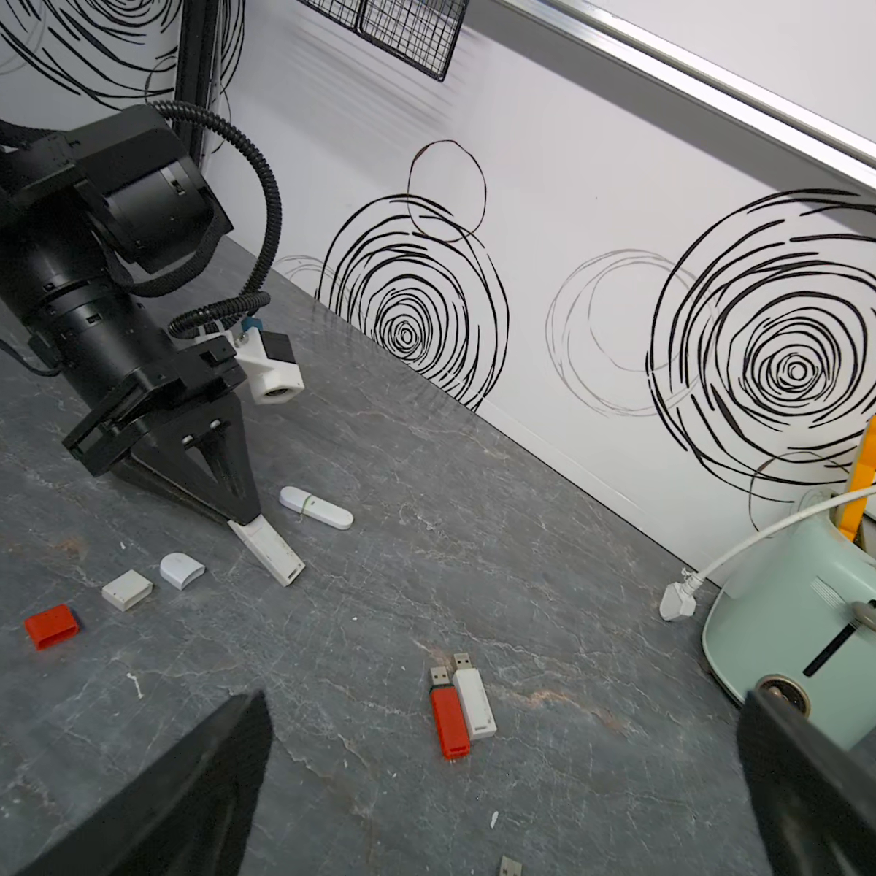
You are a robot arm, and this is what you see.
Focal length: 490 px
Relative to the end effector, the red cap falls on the left.
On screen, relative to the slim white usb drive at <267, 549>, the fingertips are lower.
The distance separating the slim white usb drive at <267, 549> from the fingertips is 11.5 inches.
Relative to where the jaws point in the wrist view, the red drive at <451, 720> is 7.8 inches down.
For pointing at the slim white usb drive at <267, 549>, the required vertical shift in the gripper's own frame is down.
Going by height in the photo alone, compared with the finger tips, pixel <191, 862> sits lower.
